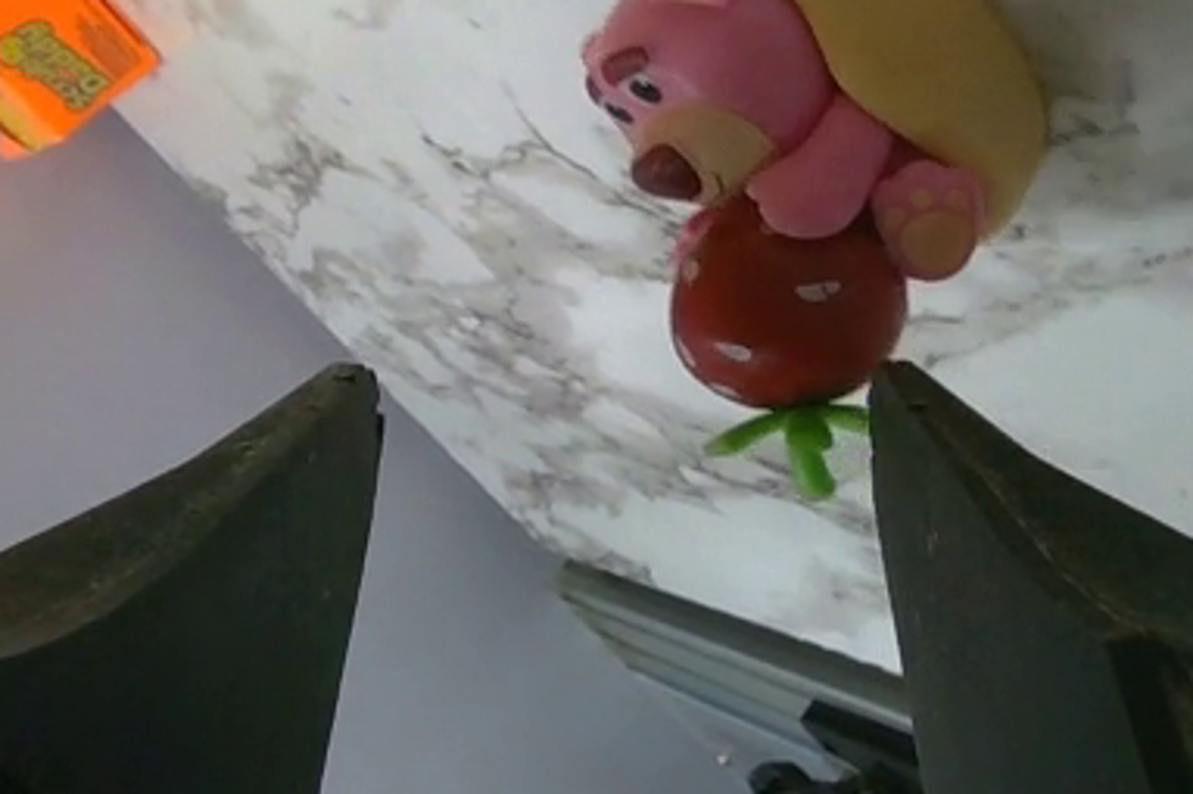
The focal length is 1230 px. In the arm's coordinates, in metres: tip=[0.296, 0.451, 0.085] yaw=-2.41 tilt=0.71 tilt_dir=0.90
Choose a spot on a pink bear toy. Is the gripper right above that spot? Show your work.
Pink bear toy: pixel (708, 66)
Spot straight below the gripper: (680, 327)
Error right in the image ~ -0.014 m, after correcting for the viewing angle (in raw pixels, the point is right of the landing spot)
Error up in the image ~ 0.020 m
Image right, in the arm's axes = (cos(yaw), sin(yaw)) = (cos(-2.41), sin(-2.41)) = (-0.744, -0.668)
Image up, in the arm's axes = (-sin(yaw), cos(yaw)) = (0.668, -0.744)
Move = error right * image right + error up * image up = -0.014 * (-0.744, -0.668) + 0.020 * (0.668, -0.744) = (0.024, -0.006) m
New position = tip + move = (0.296, 0.451) + (0.024, -0.006) = (0.320, 0.445) m
Distance to move = sqrt(0.024**2 + (-0.006)**2) = 0.025 m
Lined up (within 0.02 m)? 0.025 >= 0.02, so no
